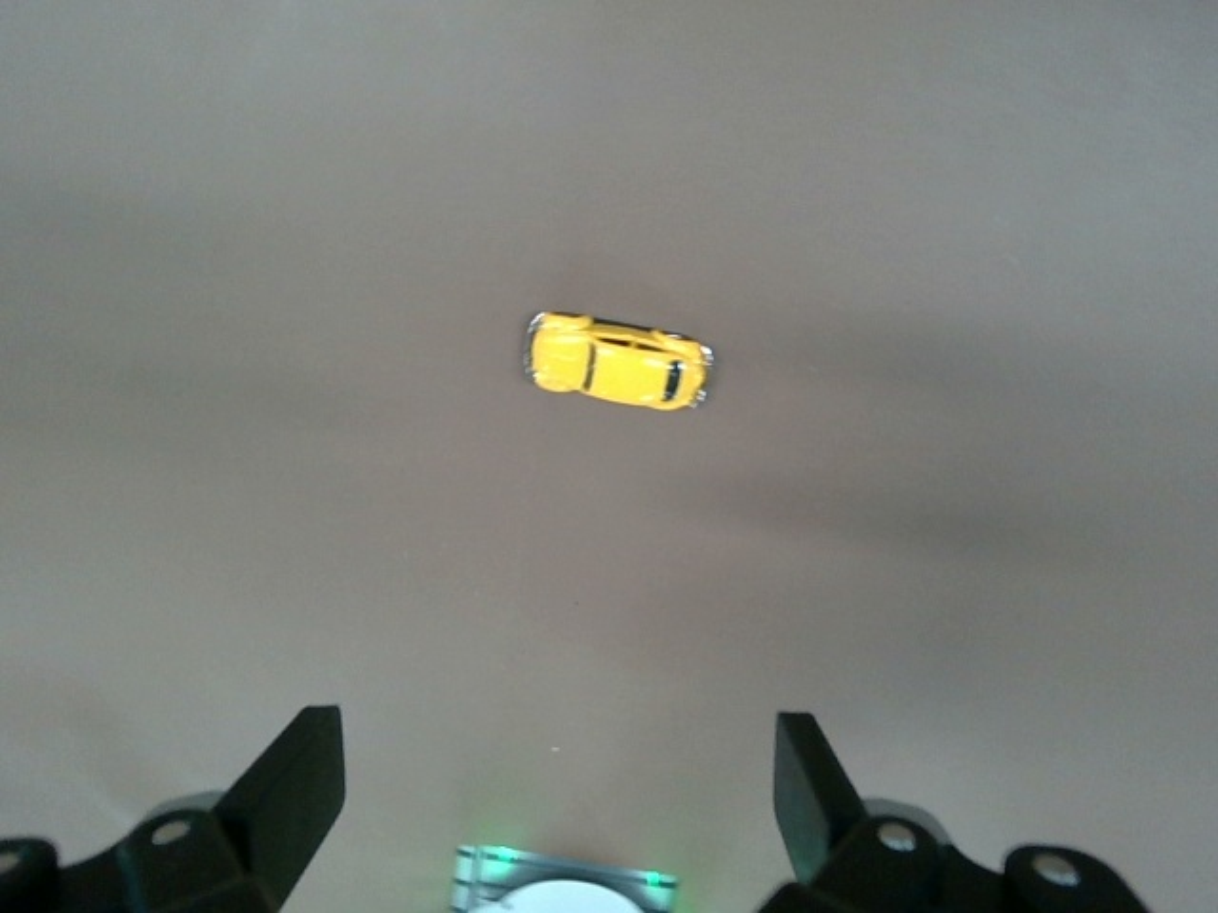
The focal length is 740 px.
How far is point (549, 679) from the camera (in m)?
0.565
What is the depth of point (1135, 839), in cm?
60.3
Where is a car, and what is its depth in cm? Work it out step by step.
Position in the image: (617, 364)
Endpoints: (527, 346), (707, 378)
Apparent span = sqrt((707 - 527)^2 + (378 - 346)^2) = 183 px
Physical span ≈ 11.1 cm
Depth = focal length * physical span / apparent span = 740 * 11.1 / 183 = 44.9 cm
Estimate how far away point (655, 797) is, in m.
0.610
